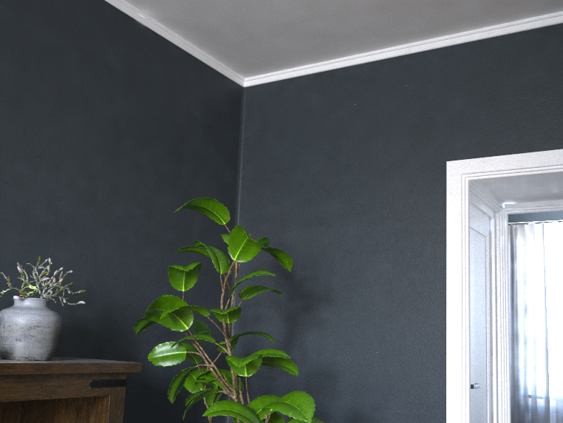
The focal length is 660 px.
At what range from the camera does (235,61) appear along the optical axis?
4119 mm

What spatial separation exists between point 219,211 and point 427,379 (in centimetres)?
144

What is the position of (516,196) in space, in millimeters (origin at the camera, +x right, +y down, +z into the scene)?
(1435, -90, 4078)

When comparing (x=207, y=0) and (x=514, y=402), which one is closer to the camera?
(x=207, y=0)

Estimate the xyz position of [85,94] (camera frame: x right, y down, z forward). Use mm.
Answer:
(-952, -568, 3161)

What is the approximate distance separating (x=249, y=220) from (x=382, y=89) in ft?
3.76

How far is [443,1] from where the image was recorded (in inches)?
132

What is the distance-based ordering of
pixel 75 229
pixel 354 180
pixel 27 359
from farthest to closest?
pixel 354 180 → pixel 75 229 → pixel 27 359

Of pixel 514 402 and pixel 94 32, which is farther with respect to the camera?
pixel 514 402

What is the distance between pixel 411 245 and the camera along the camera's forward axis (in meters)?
3.60

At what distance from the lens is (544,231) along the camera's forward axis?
25.0 feet

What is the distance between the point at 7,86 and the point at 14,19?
0.30 meters

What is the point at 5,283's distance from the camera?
2691 millimetres

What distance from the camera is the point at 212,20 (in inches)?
142

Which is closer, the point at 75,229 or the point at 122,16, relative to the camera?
the point at 75,229

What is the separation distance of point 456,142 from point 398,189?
399 millimetres

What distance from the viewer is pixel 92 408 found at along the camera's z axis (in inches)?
106

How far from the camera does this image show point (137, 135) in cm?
346

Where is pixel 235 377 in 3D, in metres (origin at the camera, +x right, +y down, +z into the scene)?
(-0.20, 0.71, 2.76)

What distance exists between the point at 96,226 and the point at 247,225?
1229 mm

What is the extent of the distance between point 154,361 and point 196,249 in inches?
21.6

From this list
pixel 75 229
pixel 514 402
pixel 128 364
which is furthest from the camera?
pixel 514 402

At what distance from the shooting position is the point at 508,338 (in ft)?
13.6
